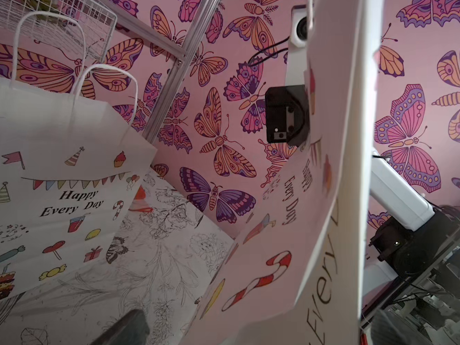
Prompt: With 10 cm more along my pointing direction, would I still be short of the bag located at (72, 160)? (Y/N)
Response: Y

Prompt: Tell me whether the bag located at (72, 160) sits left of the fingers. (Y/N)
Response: Y

